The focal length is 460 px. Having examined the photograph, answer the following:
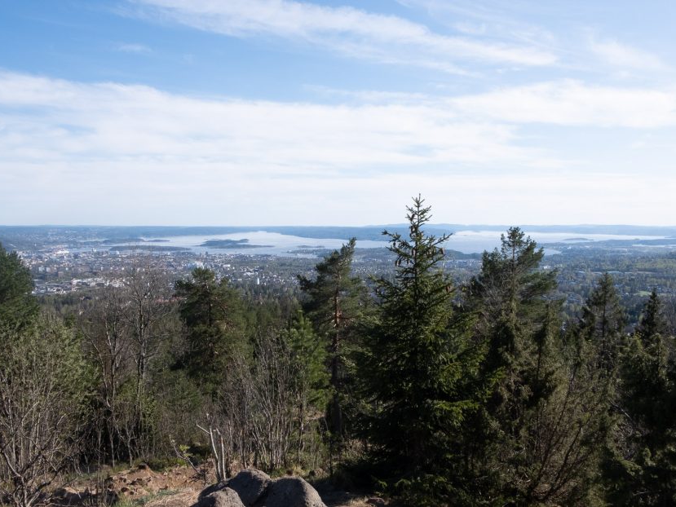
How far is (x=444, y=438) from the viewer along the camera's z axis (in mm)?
8663

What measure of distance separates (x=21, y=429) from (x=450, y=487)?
286 inches

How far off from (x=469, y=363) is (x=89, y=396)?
48.6ft

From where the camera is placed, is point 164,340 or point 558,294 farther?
point 558,294

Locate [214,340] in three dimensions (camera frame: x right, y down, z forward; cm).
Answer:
(-572, 402, 2152)

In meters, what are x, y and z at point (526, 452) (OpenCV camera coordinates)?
(3.33, 3.52, 8.11)

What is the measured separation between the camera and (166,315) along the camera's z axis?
20.8m

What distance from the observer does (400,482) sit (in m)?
8.69

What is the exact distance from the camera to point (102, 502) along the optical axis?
9720 millimetres

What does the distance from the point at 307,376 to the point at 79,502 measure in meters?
7.71

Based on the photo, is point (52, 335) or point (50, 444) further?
point (52, 335)

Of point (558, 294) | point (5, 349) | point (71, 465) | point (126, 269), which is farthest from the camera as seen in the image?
point (558, 294)

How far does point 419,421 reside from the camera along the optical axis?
8.98 meters

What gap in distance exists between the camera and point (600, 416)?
800cm

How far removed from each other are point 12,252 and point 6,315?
4974mm

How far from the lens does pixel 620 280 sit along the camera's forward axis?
6961 cm

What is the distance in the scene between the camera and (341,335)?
22.5 metres

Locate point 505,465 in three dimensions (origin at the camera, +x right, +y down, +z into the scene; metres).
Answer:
(2.87, 3.65, 7.89)

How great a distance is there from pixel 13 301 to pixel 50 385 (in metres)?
17.8

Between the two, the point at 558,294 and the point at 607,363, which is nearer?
the point at 607,363

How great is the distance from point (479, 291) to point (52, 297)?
2267 inches

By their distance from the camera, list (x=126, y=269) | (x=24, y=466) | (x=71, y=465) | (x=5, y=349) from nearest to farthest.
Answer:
(x=24, y=466) → (x=5, y=349) → (x=71, y=465) → (x=126, y=269)

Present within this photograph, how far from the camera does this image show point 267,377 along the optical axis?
1231 centimetres
